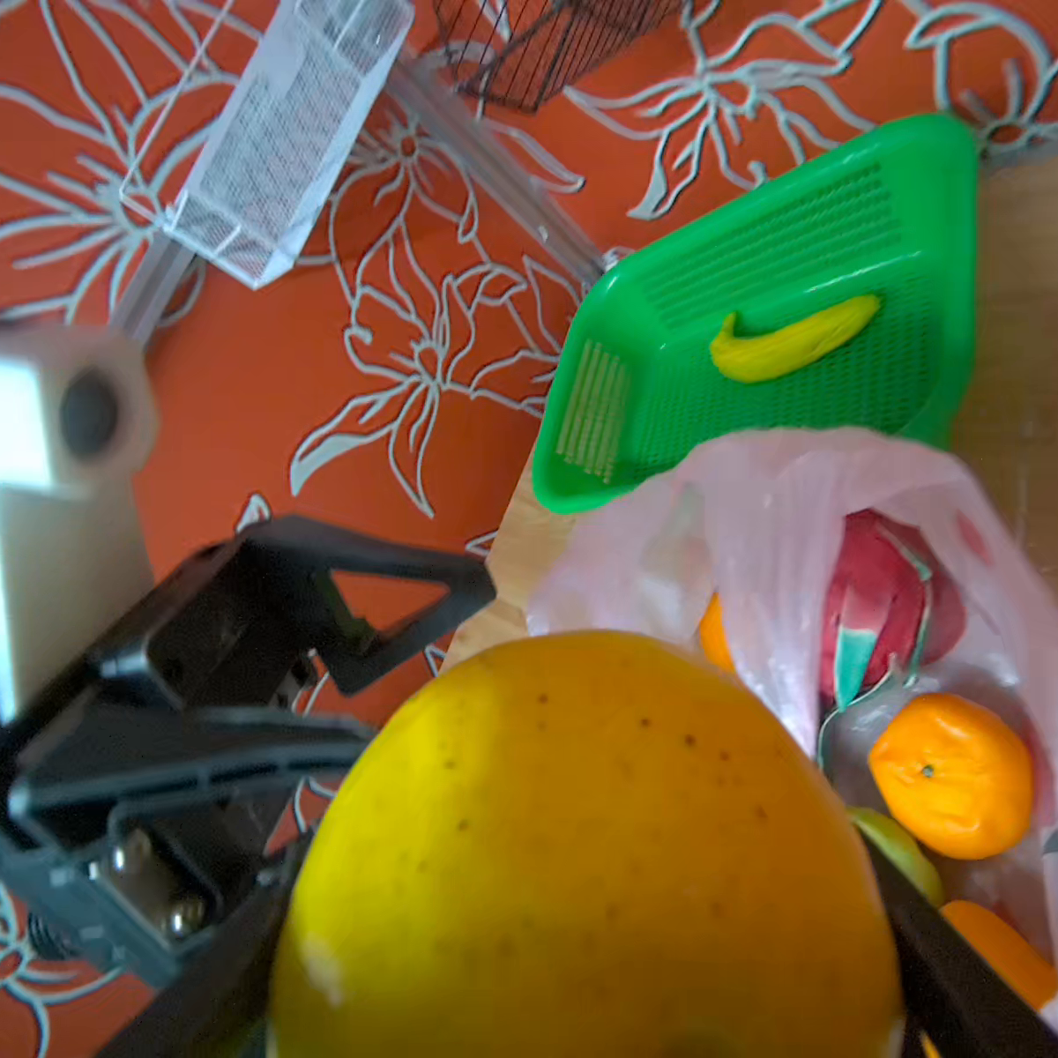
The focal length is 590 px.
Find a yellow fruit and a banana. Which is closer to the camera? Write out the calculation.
Yellow fruit: pixel (584, 875), depth ≈ 6.0 cm
Banana: pixel (761, 358), depth ≈ 51.6 cm
Comparison: 6.0 < 51.6
Answer: yellow fruit
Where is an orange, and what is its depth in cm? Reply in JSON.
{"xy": [949, 762], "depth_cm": 29.8}
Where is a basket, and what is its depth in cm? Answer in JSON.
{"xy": [867, 222], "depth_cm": 47.8}
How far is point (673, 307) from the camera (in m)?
0.622
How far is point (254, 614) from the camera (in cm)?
19.4
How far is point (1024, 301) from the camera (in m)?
0.412
